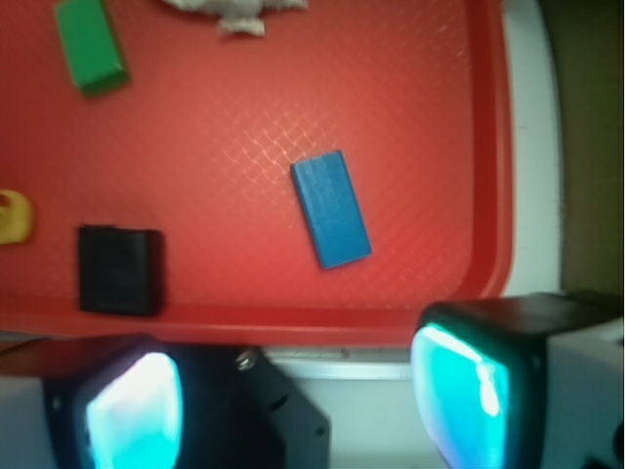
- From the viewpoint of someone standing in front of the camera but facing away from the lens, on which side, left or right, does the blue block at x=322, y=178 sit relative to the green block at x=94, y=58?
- right
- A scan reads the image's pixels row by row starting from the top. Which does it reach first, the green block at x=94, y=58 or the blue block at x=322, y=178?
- the green block
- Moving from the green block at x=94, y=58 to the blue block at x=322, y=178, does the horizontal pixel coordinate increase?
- yes
